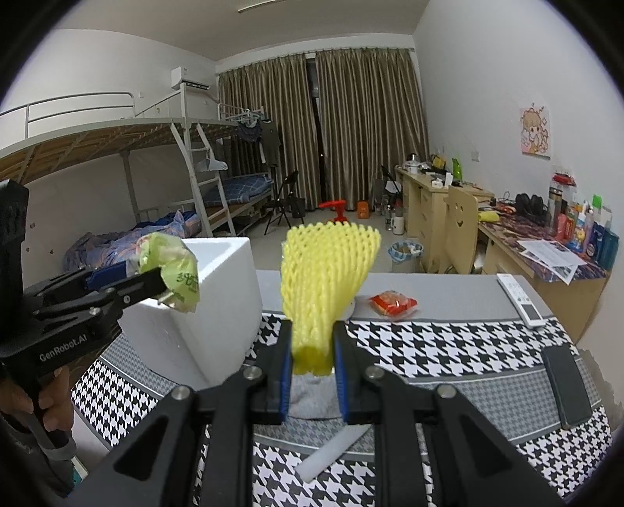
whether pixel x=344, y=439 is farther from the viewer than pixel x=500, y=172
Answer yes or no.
No
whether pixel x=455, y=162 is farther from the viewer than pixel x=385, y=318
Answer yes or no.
Yes
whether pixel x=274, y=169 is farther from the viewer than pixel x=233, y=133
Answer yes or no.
Yes
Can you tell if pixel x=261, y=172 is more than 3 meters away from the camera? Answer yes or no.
Yes
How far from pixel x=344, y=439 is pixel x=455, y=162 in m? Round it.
About 2.7 meters
